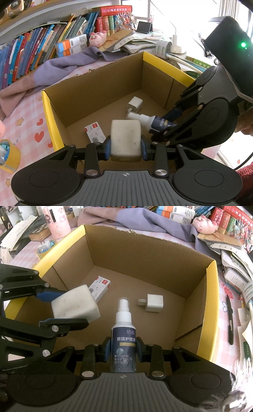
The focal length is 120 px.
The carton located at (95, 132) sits 23 cm from the camera.
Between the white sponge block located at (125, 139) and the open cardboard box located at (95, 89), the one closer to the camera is the white sponge block.
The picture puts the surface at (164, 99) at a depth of 28 cm.
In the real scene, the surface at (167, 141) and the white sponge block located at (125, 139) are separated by 6 cm, point to point.
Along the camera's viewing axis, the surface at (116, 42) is 47 cm out.
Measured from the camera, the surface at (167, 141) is 16 cm away.
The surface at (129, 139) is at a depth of 14 cm.
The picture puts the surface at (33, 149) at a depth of 21 cm.
